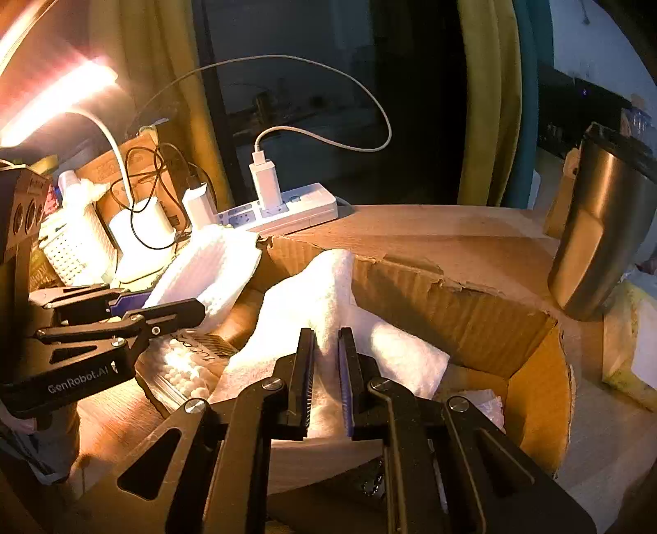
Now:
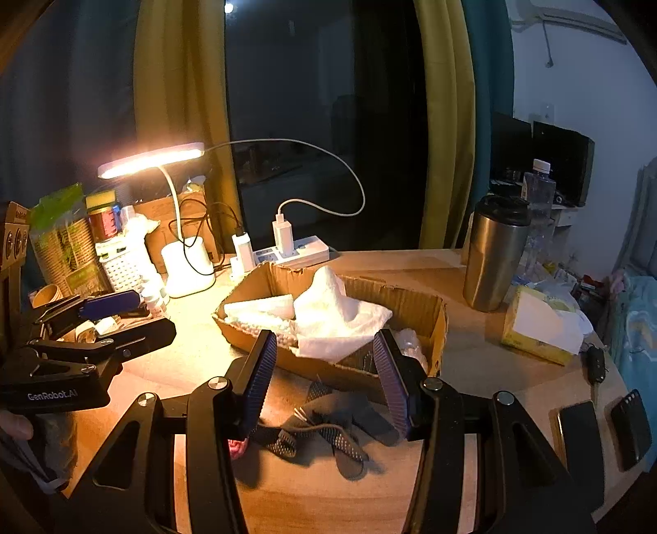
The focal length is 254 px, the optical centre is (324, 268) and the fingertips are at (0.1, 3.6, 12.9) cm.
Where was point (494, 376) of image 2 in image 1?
[588, 441]
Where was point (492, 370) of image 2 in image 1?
[587, 434]
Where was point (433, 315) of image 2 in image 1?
[529, 344]
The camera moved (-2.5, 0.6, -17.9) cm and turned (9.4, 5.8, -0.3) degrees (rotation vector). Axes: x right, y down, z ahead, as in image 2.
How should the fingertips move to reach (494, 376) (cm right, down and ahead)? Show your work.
In image 1: (588, 441)
Lens distortion: too large to triangulate
Estimated depth ≈ 24.0 cm
Right of the camera ≈ 20.9 cm
Down from the camera ≈ 13.2 cm
Offset = (right, down, depth) - fingertips = (20.9, 13.2, 24.0) - (0.1, 3.6, 12.9) = (20.8, 9.6, 11.1) cm
Is that point where the fingertips would close? no
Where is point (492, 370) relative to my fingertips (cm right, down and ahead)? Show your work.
In image 1: (587, 434)
Lens distortion: too large to triangulate
Estimated depth ≈ 24.8 cm
Right of the camera ≈ 21.0 cm
Down from the camera ≈ 12.8 cm
Offset = (right, down, depth) - fingertips = (21.0, 12.8, 24.8) - (0.1, 3.6, 12.9) = (20.9, 9.2, 11.9) cm
Is that point where the fingertips would close? no
